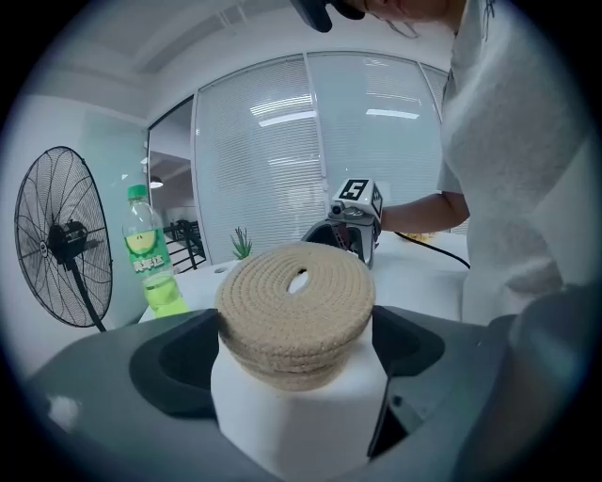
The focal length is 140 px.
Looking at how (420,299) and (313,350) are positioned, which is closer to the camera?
(313,350)

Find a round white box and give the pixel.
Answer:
[293,418]

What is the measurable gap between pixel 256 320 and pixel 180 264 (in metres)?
2.829

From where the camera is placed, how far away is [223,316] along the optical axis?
91mm

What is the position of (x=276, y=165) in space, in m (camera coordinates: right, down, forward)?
(-0.193, -0.562, 0.983)

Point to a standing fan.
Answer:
(61,235)

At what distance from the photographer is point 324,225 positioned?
303 millimetres

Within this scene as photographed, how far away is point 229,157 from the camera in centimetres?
100.4

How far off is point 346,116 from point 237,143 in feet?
2.882

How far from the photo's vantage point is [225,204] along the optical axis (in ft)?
3.621

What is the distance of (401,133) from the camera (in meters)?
0.801

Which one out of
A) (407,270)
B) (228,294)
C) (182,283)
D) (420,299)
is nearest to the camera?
(228,294)

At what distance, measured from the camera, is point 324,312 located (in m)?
0.096

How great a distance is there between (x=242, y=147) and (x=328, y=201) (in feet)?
2.700

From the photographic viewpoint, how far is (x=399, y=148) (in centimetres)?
83.6

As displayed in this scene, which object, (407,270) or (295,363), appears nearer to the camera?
(295,363)

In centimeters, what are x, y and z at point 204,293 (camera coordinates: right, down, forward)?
(-25.4, 13.9, 31.5)

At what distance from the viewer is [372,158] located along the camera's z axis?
0.887 meters

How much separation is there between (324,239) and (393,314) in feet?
0.821
